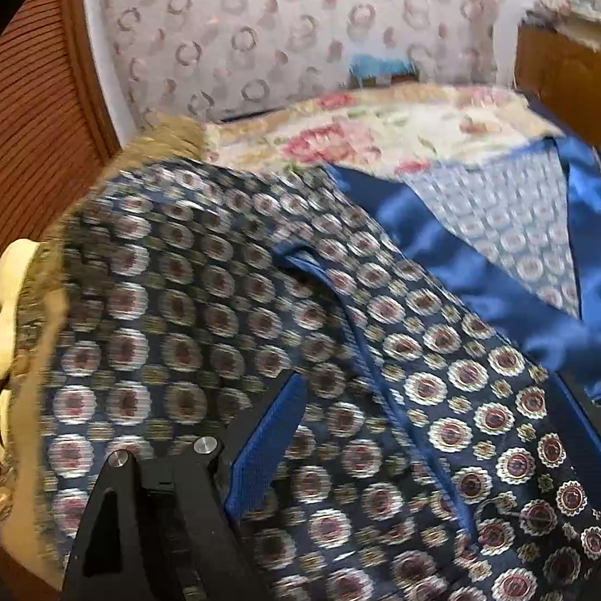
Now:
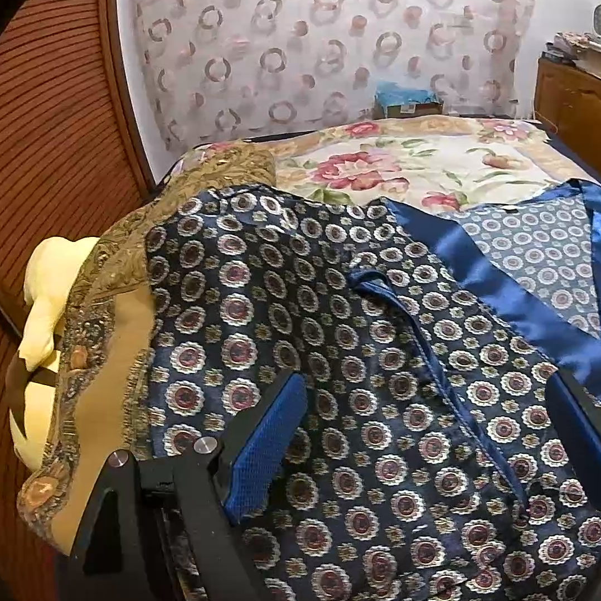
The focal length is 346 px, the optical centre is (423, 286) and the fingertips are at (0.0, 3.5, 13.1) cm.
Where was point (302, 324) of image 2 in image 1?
[207, 311]
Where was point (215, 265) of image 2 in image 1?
[113, 252]
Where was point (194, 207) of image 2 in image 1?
[105, 190]
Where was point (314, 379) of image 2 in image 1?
[218, 377]
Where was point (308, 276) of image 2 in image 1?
[220, 255]
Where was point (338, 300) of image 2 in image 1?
[259, 280]
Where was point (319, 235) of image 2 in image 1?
[247, 208]
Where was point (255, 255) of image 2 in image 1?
[156, 236]
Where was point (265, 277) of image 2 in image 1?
[163, 261]
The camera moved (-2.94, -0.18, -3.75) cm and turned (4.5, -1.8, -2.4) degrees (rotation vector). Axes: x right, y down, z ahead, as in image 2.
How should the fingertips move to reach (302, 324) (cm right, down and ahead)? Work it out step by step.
Match in image 1: (207, 311)
Lens distortion: too large to triangulate
Estimated depth ≈ 17.3 cm
Right of the camera ≈ -6.4 cm
Down from the camera ≈ 2.0 cm
Offset = (right, down, depth) − fingertips = (-6.4, 2.0, 17.3) − (0.0, 3.5, 13.1) = (-6.4, -1.5, 4.2) cm
Between the fingers? no
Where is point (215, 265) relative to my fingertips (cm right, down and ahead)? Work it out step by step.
Match in image 1: (113, 252)
Lens distortion: too large to triangulate
Estimated depth ≈ 14.8 cm
Right of the camera ≈ -10.3 cm
Down from the camera ≈ -1.1 cm
Offset = (right, down, depth) − fingertips = (-10.3, -1.1, 14.8) − (0.0, 3.5, 13.1) = (-10.3, -4.6, 1.7) cm
Between the fingers? no
